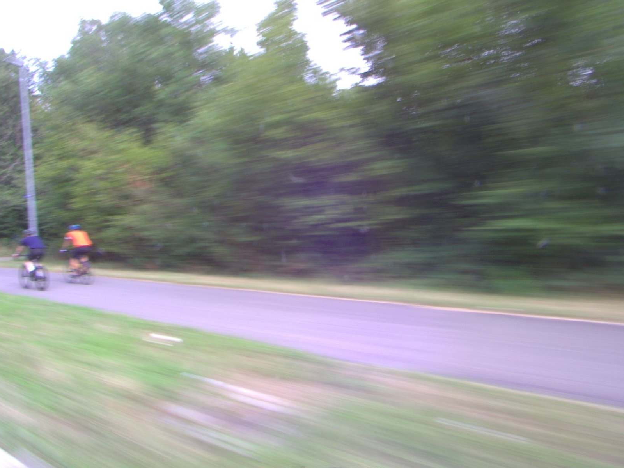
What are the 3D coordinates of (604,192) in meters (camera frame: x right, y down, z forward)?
(6.16, -0.83, 7.74)

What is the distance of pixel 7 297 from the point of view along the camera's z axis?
1007cm

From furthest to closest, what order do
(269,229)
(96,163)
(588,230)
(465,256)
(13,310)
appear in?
(96,163)
(269,229)
(13,310)
(465,256)
(588,230)

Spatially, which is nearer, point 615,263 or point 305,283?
point 615,263

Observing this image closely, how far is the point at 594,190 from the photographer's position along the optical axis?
684cm

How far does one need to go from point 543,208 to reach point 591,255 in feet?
5.54

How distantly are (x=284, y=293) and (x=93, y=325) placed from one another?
3692 millimetres

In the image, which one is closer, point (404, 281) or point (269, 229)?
point (404, 281)

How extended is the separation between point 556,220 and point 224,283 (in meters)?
7.59

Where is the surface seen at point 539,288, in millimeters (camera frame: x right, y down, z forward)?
(4635, 1056, 7514)

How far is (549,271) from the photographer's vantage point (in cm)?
735

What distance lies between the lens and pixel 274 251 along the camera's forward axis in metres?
11.0

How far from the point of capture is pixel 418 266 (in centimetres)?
946

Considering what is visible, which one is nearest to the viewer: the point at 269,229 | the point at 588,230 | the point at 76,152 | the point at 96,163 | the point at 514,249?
the point at 588,230

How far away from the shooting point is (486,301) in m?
6.77

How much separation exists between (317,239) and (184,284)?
3.84 m

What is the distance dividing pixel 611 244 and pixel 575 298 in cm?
150

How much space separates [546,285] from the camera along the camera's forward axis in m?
6.74

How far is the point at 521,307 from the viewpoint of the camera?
608cm

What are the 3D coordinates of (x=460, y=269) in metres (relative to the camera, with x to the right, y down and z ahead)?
(3.00, 0.69, 7.59)

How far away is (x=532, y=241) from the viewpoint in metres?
6.59

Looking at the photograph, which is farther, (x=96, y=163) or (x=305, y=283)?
(x=96, y=163)

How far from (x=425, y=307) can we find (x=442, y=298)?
0.34m
